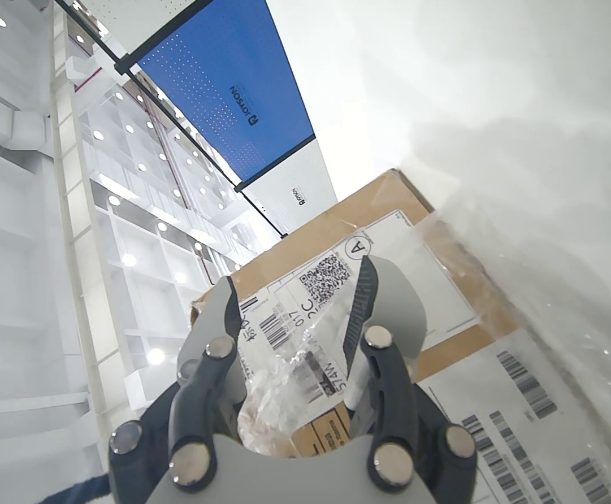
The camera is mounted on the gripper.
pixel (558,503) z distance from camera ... 4.1 inches
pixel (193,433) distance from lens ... 2.4 inches
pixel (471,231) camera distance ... 5.3 inches
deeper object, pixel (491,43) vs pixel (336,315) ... Pixel (336,315)
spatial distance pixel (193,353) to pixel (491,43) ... 5.0 inches
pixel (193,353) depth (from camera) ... 3.5 inches
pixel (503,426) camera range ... 4.8 inches
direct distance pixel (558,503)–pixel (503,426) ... 1.6 inches
